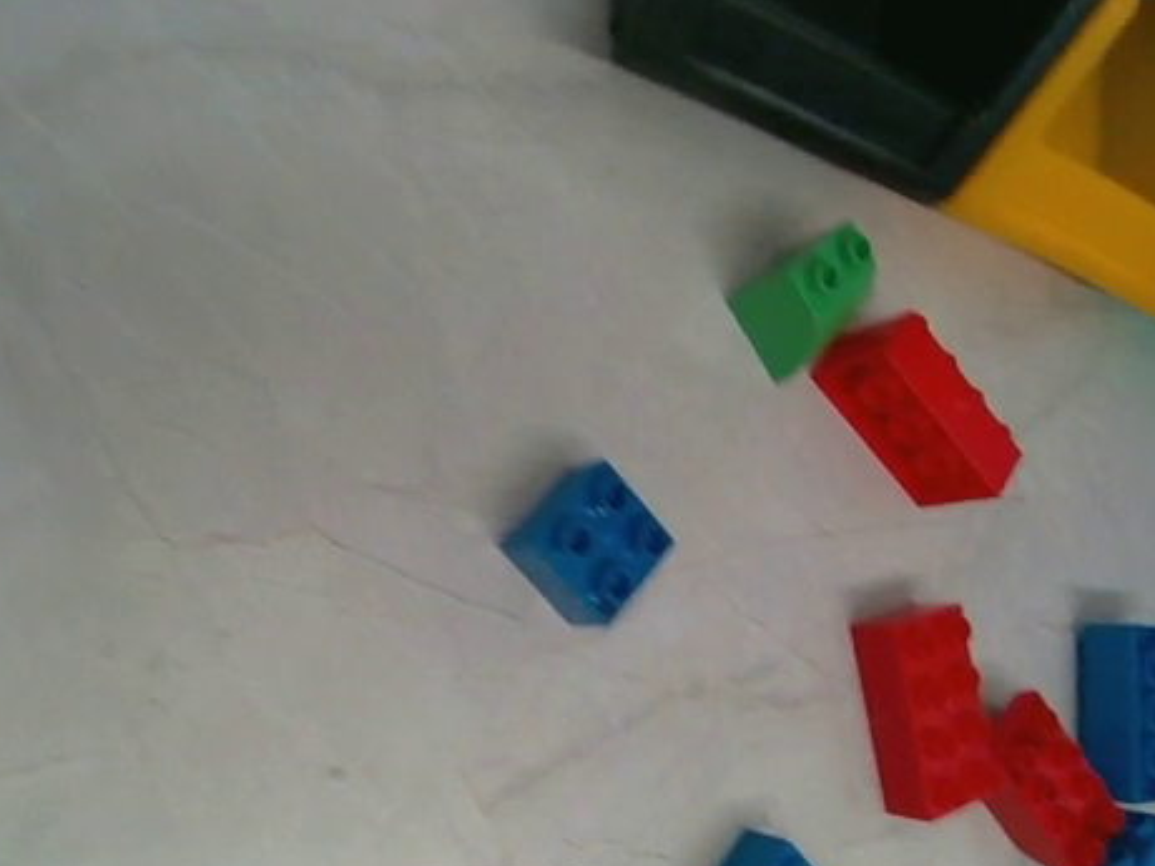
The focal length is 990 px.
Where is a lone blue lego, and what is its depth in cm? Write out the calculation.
Location: (588, 538)
Opposite edges: (541, 593), (637, 497)
Size in pixels = sqrt((637 - 541)**2 + (593 - 497)**2) = 136 px
Real size ~ 3.5 cm
Distance = focal length * real size / size in pixels = 990 * 3.5 / 136 = 25.5 cm
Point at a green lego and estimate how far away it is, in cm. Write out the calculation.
Location: (802, 297)
Opposite edges: (750, 338), (874, 263)
Size in pixels = sqrt((874 - 750)**2 + (338 - 263)**2) = 145 px
Real size ~ 4.1 cm
Distance = focal length * real size / size in pixels = 990 * 4.1 / 145 = 28.0 cm
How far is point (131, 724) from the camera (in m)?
0.221
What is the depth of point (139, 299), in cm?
22.5
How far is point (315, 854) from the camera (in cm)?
23.8
